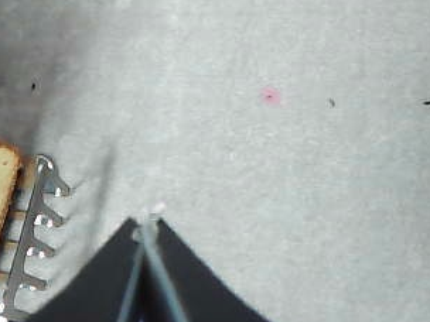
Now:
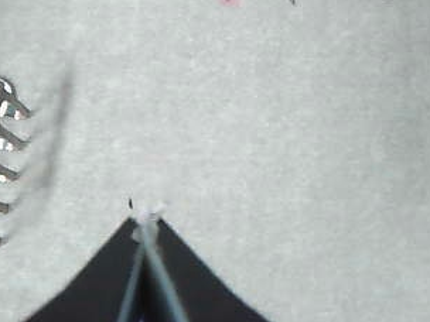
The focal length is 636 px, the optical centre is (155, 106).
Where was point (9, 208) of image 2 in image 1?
[46, 285]
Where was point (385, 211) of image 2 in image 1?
[421, 320]
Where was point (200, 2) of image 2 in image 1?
[241, 98]
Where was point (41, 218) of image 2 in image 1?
hidden
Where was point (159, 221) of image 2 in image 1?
on the gripper
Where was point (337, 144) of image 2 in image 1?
[373, 248]
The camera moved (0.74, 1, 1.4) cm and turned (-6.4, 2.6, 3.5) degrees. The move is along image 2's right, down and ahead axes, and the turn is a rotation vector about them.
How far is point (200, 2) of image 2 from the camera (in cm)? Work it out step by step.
Same point in image 1: (241, 98)
Lens distortion: small
With the camera's turn undone = (241, 98) rotated by (6.4, -2.6, -3.5) degrees = (210, 22)
Disparity in y = 22 - 2 = 20 px
Pixels from centre = 22 - 106 = -84 px
Depth = (focal length · move down - pixels from centre · move ahead) / disparity = (636 · 1 - (-84) · 1.4) / 20 = (636 - (-117.6)) / 20 = 753.6 / 20 = 37.7 cm
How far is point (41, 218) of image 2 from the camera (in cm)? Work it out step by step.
Same point in image 1: hidden, so can't triangulate
Depth by eye ≈ 36.1 cm
